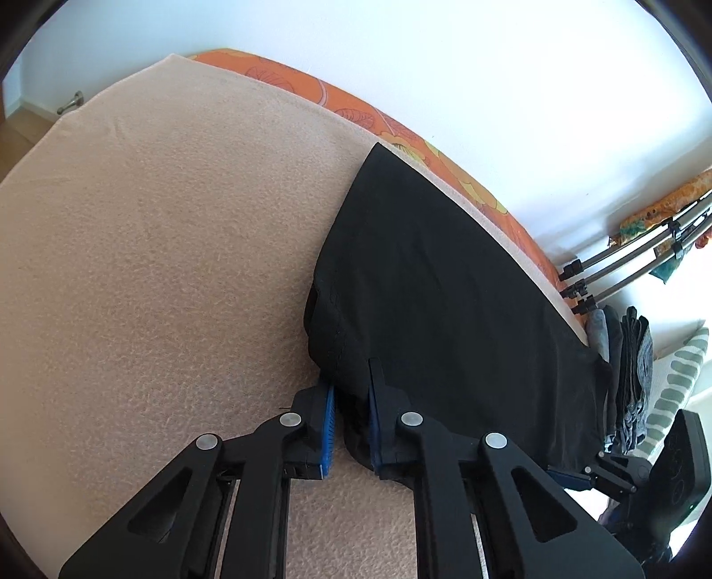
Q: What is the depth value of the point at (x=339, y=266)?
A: 0.146 m
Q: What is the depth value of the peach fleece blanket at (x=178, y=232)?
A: 0.114 m
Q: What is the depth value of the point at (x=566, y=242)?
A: 0.345 m
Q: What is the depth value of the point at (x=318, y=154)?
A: 0.185 m
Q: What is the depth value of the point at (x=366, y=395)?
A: 0.099 m
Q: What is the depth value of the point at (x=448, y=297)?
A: 0.180 m
